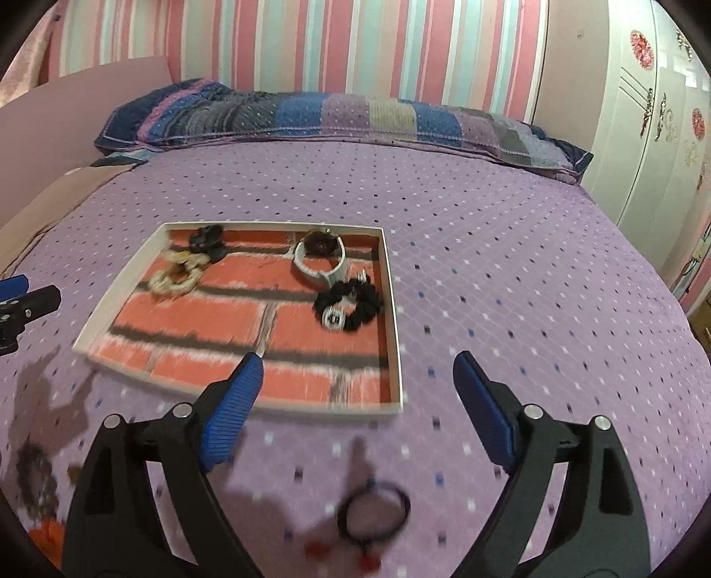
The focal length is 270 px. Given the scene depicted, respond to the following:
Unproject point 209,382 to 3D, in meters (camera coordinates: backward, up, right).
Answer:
(-0.211, -0.089, -0.130)

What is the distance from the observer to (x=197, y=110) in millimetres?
843

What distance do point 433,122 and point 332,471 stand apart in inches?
39.20

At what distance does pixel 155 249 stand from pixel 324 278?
267 mm

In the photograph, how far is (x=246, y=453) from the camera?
0.168m

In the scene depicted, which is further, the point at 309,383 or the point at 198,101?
the point at 198,101

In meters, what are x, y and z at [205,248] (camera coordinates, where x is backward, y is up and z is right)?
(-0.314, 0.045, -0.190)

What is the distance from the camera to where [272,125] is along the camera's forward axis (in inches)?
31.78

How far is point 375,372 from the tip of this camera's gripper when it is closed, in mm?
116

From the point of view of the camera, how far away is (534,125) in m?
1.177

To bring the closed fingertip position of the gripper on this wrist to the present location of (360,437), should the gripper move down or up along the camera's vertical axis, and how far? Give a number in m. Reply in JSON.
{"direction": "down", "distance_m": 0.084}

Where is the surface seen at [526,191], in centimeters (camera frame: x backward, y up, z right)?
(-65.9, 26.8, 50.2)

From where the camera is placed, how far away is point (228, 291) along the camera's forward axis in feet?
0.966

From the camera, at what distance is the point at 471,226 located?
45.0cm

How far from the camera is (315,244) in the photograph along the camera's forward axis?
0.333 meters

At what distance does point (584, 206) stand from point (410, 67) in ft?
3.633

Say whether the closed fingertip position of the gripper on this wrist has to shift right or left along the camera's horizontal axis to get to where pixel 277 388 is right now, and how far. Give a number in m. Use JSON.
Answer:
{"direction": "left", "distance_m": 0.067}

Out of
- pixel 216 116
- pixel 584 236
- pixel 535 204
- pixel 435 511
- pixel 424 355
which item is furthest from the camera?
pixel 216 116

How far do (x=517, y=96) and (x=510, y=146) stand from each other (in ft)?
2.320

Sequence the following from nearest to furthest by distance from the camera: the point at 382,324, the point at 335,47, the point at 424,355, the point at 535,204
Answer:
the point at 424,355 → the point at 382,324 → the point at 535,204 → the point at 335,47

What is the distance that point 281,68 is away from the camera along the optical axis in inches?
45.10

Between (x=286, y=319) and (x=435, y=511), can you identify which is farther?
(x=286, y=319)

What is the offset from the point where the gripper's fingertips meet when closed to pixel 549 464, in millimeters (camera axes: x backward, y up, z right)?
(84, -10, 49)

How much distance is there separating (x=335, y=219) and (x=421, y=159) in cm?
47.3

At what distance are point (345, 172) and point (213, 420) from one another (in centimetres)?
59.9

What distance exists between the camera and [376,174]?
608 millimetres

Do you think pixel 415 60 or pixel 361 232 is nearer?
pixel 361 232
